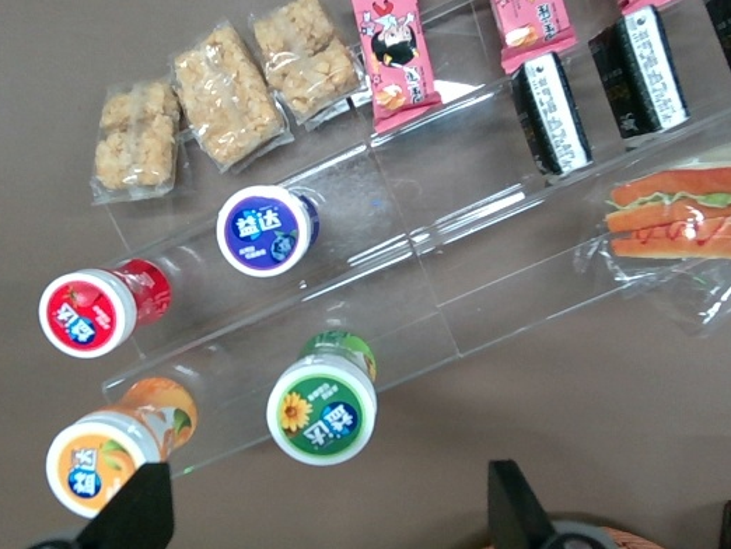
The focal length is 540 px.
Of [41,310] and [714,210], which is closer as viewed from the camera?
[714,210]

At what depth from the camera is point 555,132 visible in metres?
0.34

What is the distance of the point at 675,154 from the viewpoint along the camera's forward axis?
0.31 m

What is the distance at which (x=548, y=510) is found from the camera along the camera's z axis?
51.9 cm

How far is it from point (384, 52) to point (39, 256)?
0.37 meters

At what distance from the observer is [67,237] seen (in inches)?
19.93

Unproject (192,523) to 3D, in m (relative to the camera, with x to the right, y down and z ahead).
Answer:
(-0.174, 0.250, 0.537)

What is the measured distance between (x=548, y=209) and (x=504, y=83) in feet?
0.38

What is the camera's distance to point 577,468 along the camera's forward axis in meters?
0.51

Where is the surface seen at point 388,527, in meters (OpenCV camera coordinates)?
(0.023, 0.250, 0.528)

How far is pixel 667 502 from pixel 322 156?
46.4cm

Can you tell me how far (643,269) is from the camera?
0.32 meters

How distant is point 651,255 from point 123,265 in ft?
1.15

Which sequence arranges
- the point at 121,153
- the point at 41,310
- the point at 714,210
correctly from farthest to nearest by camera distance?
the point at 121,153, the point at 41,310, the point at 714,210

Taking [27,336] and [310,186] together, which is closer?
[310,186]

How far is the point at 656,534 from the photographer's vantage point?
51.7 centimetres

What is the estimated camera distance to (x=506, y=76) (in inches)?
17.63

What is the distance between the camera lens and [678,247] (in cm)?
28.9

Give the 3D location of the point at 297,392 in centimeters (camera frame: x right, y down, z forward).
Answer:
(-3.4, 6.0, 27.2)

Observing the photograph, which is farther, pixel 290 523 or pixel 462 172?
pixel 290 523

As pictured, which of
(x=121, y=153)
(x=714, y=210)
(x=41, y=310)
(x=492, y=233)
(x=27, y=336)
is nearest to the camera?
(x=714, y=210)

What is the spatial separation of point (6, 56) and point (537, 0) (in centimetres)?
46.2

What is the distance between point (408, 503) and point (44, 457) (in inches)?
14.40
